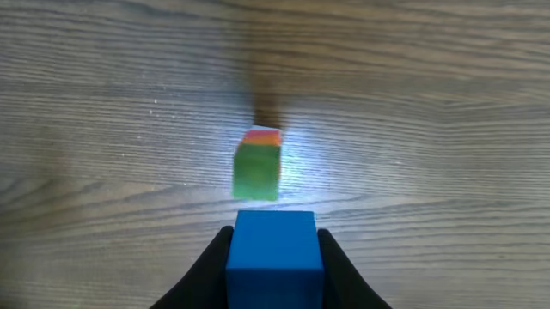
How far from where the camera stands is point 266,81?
241 mm

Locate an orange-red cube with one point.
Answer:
(262,135)

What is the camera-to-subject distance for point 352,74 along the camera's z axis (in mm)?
236

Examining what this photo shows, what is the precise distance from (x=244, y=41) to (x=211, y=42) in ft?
0.090

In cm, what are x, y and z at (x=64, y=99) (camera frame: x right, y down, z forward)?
(-19.0, -5.3, 25.3)

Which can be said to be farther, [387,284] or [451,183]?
[387,284]

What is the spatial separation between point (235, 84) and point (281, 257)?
19.4 centimetres

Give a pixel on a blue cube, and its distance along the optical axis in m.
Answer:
(275,258), 0.073 m

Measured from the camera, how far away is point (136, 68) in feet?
0.795

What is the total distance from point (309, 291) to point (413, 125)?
0.729ft

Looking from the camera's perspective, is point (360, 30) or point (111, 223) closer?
point (360, 30)

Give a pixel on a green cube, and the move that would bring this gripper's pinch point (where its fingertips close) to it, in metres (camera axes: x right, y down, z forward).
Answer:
(257, 172), offset (-0.010, -0.021, 0.074)

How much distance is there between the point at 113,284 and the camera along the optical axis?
0.306m

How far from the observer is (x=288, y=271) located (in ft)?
0.232

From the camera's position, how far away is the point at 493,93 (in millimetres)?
237

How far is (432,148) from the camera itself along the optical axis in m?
0.251

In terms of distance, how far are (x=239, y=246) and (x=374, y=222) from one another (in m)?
0.227

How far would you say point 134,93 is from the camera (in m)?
0.248

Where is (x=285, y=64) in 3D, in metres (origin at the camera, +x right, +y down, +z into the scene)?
(0.010, -0.078, 0.236)

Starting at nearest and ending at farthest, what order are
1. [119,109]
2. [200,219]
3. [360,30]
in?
[360,30] → [119,109] → [200,219]
